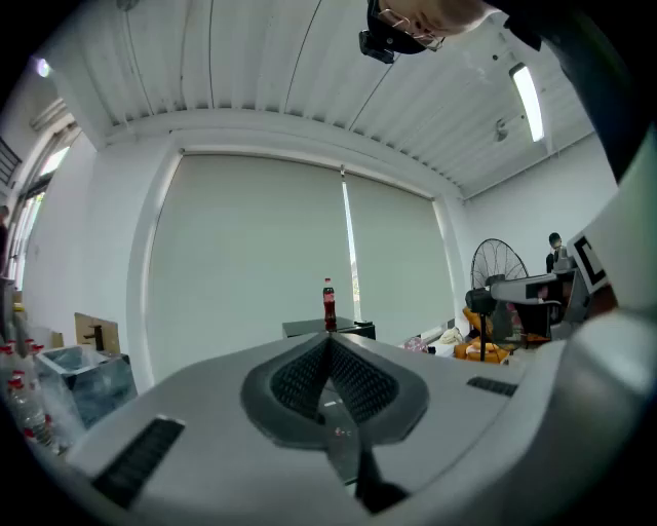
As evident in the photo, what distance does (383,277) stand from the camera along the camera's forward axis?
58.48 inches

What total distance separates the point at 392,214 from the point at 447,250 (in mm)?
1202

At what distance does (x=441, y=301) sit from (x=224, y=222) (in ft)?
8.566

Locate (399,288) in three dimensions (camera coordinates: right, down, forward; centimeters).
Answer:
(73.6, 29.2, 154.6)

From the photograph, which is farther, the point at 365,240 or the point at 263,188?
the point at 365,240

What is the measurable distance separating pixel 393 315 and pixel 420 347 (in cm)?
41.6

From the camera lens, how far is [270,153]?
1.247 meters

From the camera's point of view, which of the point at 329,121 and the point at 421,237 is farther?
the point at 421,237

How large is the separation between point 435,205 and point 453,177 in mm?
751

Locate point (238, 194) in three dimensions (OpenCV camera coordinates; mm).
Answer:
(-748, -540, 1103)

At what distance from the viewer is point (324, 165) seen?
4.822 feet

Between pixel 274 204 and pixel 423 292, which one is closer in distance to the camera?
pixel 274 204

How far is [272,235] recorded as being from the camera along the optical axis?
1.154m

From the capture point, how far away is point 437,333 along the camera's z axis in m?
1.792

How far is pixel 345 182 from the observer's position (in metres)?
1.552

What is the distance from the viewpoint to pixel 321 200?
4.556 feet

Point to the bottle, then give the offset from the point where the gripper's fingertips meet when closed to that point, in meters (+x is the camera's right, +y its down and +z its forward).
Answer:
[329, 306], offset (-0.014, 0.178, 0.648)

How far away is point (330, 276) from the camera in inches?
50.09
